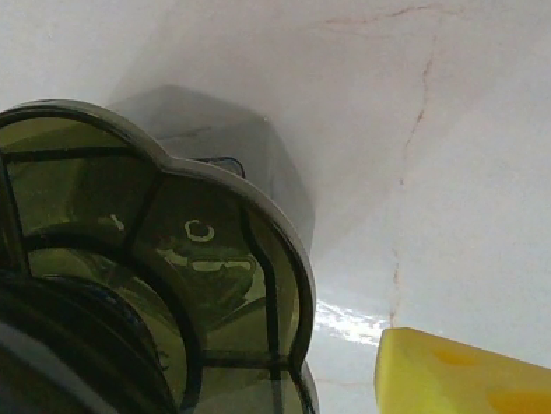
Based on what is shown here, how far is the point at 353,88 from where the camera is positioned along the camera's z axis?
18.5 cm

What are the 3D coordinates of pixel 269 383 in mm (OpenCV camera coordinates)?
(-1, 31, 101)

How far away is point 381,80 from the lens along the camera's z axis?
0.184 m

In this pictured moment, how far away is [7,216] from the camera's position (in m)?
0.071

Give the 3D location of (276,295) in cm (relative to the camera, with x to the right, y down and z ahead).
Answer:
(0.0, 1.5, 9.6)

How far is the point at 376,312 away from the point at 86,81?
0.133 metres

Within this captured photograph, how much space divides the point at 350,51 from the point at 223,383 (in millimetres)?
122

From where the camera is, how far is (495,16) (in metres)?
0.177

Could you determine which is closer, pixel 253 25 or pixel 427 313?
pixel 253 25

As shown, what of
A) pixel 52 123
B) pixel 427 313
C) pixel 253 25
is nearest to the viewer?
pixel 52 123

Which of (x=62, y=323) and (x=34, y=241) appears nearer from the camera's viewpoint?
(x=62, y=323)

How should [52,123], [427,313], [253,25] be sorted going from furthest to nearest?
[427,313], [253,25], [52,123]

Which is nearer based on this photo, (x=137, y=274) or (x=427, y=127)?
(x=137, y=274)

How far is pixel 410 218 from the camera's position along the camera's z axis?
19.6 centimetres

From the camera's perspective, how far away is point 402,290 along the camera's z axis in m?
0.203

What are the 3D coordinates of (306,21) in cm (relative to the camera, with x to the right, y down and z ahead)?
(1.0, -6.2, 18.0)

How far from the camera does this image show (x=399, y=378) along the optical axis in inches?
3.50

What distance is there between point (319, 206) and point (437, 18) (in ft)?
0.239

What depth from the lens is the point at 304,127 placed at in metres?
0.190

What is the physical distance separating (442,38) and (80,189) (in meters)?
0.133

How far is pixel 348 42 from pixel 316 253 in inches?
2.92

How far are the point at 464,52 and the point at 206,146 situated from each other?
0.091 meters

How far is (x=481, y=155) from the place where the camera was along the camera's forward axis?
18.9cm
